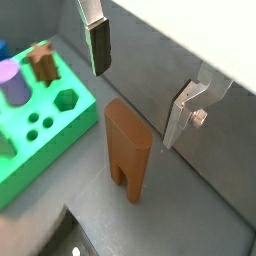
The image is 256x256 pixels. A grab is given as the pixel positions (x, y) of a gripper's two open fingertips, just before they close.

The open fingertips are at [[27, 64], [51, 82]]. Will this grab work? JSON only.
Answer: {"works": true}

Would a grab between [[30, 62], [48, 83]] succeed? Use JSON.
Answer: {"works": true}

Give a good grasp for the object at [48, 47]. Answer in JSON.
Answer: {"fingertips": [[27, 73], [59, 57]]}

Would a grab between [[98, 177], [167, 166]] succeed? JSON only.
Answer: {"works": false, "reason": "slips"}

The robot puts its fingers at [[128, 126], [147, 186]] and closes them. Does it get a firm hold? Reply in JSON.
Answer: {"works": false, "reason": "finger_hits_object"}

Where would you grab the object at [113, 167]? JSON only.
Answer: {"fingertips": [[107, 168], [145, 118]]}

